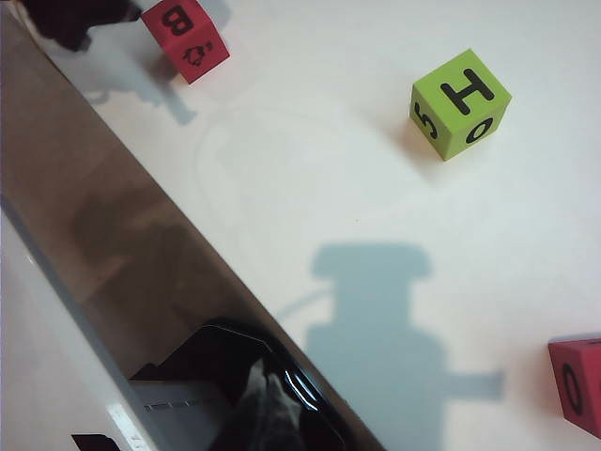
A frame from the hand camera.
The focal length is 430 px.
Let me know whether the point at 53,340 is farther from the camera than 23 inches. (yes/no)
No.
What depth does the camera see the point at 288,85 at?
0.398 meters.
